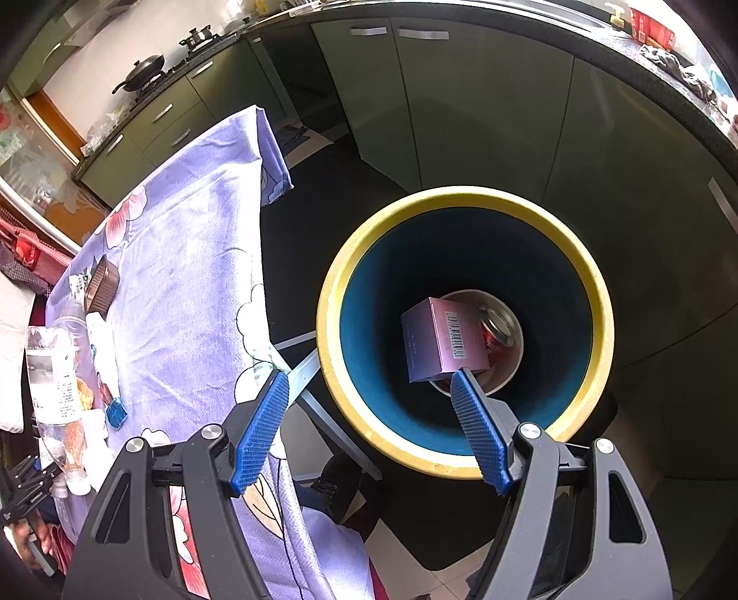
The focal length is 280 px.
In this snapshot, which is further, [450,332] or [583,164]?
[583,164]

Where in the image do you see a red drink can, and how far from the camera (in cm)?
(500, 330), 31.1 cm

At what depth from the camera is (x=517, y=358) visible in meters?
0.293

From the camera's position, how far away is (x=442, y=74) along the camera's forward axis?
0.418 meters

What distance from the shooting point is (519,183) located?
48.6 centimetres

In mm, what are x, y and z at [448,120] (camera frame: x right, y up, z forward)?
(185, 416, 526)

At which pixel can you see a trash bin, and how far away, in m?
[461,461], 0.154 m

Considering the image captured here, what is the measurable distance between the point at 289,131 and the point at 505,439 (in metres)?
1.927

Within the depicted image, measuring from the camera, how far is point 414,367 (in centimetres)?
29.1

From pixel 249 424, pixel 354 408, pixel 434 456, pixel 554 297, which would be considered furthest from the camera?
pixel 554 297

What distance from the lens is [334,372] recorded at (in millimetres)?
193

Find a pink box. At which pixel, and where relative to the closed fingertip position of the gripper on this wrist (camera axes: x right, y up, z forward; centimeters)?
[438,339], offset (6.9, 0.3, 13.8)

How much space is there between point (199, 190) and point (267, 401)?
0.284 metres

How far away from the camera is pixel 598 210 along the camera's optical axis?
0.340 meters

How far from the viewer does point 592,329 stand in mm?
169

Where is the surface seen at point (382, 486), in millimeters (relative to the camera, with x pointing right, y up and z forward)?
(46, -520, 694)

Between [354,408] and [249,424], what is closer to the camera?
[249,424]

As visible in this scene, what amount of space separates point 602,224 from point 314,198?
1.113m

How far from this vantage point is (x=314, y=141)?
1394mm

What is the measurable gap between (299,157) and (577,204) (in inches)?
54.30
